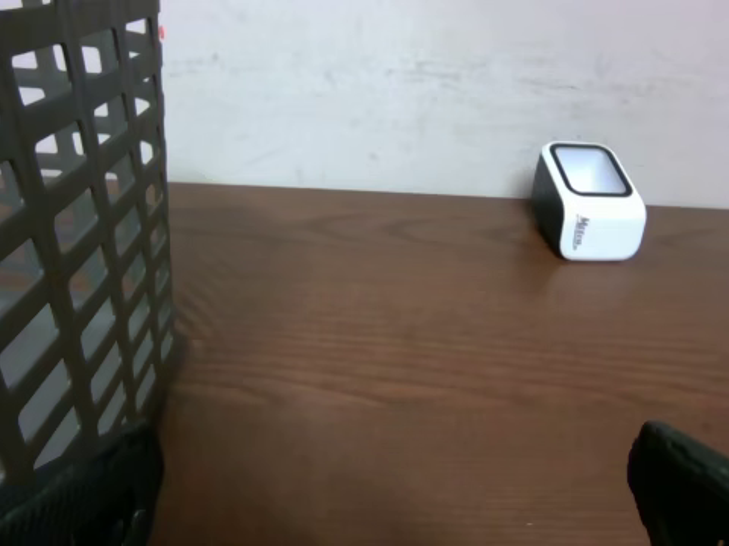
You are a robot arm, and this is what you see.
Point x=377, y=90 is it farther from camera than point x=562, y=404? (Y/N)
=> Y
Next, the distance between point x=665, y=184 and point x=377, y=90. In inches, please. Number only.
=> 15
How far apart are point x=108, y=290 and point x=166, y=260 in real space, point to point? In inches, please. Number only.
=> 3
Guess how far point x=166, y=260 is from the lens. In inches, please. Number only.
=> 11
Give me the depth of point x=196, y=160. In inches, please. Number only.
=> 24
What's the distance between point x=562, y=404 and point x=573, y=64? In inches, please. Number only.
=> 16
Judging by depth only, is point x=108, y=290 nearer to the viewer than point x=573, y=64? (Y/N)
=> Y
